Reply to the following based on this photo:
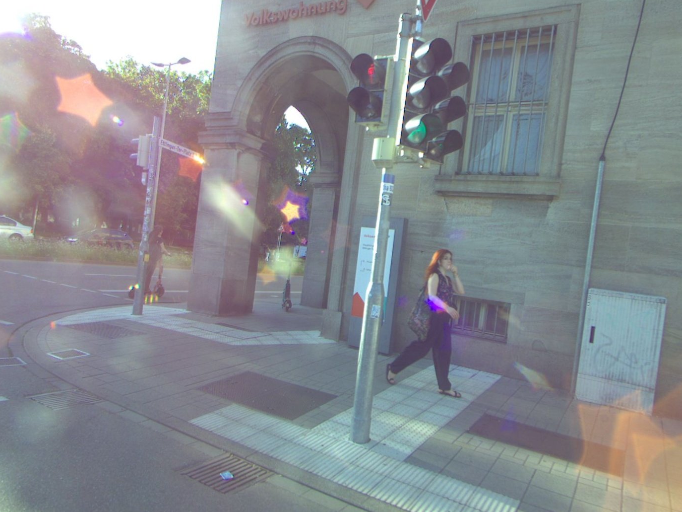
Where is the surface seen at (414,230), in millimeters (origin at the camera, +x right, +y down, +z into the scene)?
(1105, -368, 7393)

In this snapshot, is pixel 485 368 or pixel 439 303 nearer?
pixel 439 303

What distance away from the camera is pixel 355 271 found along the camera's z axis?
25.7 feet

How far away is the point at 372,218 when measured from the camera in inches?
287

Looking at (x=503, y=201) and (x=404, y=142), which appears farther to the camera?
(x=503, y=201)

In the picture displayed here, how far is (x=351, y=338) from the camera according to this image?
7336mm

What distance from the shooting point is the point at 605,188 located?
6.08 m

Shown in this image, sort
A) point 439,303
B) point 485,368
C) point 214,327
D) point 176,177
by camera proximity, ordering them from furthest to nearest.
point 176,177, point 214,327, point 485,368, point 439,303

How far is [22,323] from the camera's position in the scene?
7395 millimetres

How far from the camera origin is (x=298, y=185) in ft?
222

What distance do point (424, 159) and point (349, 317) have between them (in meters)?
4.12

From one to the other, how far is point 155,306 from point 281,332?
403 cm

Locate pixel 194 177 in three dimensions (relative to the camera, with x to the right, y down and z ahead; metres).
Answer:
(-16.15, -8.30, 54.11)

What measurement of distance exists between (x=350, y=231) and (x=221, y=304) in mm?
3077

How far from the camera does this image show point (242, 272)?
384 inches

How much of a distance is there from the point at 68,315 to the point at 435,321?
653 cm

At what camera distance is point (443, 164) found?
13.8 feet

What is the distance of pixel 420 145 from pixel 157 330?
5521 mm

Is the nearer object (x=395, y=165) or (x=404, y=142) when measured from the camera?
(x=404, y=142)

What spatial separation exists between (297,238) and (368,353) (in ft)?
165

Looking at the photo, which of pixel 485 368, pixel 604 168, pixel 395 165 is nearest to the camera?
pixel 395 165

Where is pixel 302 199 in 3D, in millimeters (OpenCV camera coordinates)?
(-5160, -7240, 66145)

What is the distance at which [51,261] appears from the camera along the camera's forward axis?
1687cm
